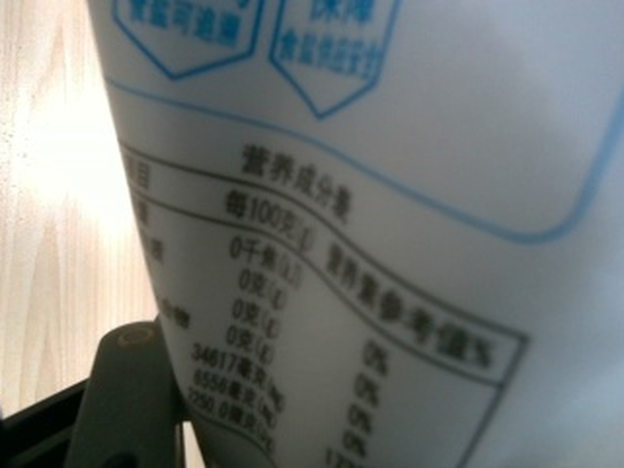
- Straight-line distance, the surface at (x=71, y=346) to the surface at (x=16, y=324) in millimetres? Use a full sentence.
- Measured point to point, the surface at (x=71, y=346) and the surface at (x=16, y=324) are 39 mm apart.
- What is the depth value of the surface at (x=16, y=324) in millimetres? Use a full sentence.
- The surface at (x=16, y=324) appears at a camera distance of 164 mm.
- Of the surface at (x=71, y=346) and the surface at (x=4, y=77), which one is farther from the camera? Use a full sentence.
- Ranking the surface at (x=4, y=77) and the surface at (x=71, y=346) by depth, the farther comes out as the surface at (x=71, y=346).
